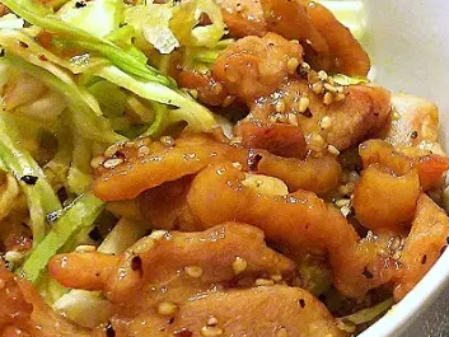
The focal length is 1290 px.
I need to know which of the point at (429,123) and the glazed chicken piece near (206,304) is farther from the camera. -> The point at (429,123).
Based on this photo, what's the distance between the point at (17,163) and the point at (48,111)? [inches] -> 0.5 inches.
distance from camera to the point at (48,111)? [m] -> 0.249 metres.
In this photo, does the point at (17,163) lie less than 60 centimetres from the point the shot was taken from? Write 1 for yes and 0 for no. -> 1
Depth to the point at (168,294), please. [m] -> 0.223 metres.
